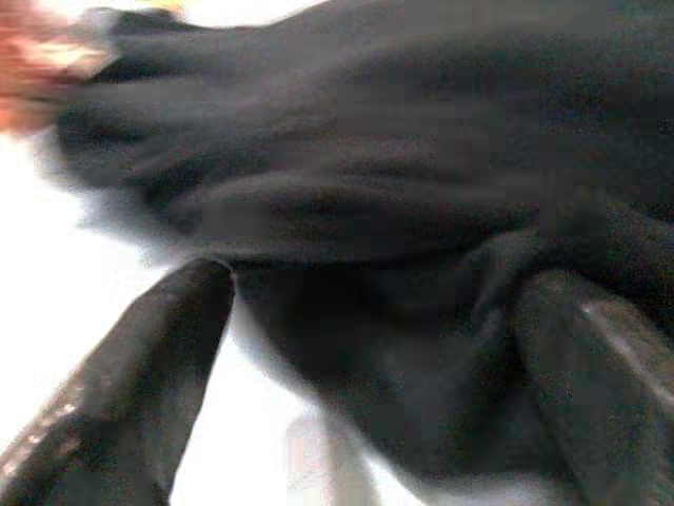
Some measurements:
<question>At what distance from the camera does the point at (457,303) appear?
[a] 10 cm
[b] 3 cm
[c] 6 cm</question>
<answer>a</answer>
<question>At what distance from the camera does the point at (304,456) appear?
[a] 12 cm
[b] 18 cm</question>
<answer>a</answer>
<question>At what distance from the camera does the point at (116,421) appear?
[a] 3 cm
[b] 6 cm</question>
<answer>b</answer>
